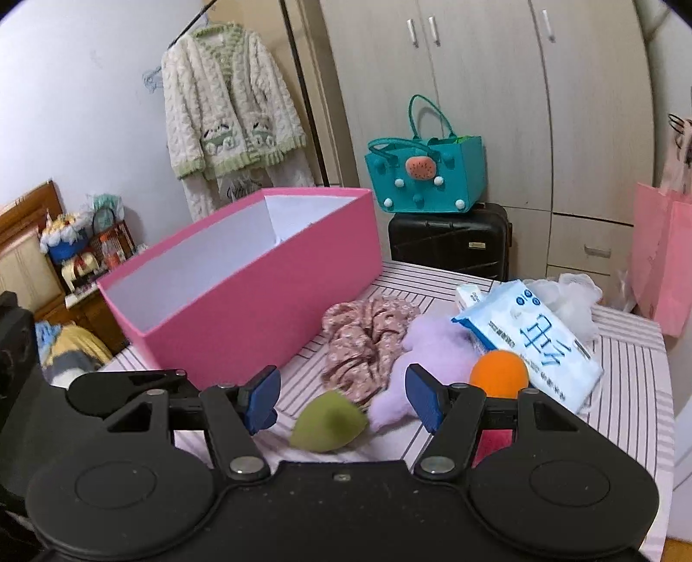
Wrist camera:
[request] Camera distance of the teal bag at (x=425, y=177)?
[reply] 78.2 cm.
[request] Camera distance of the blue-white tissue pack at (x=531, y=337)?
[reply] 20.5 cm.
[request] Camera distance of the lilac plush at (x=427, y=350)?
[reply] 23.3 cm.
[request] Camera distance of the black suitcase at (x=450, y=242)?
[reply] 83.6 cm.
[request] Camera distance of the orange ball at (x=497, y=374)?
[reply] 17.4 cm.
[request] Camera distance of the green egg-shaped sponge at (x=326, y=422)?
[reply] 20.2 cm.
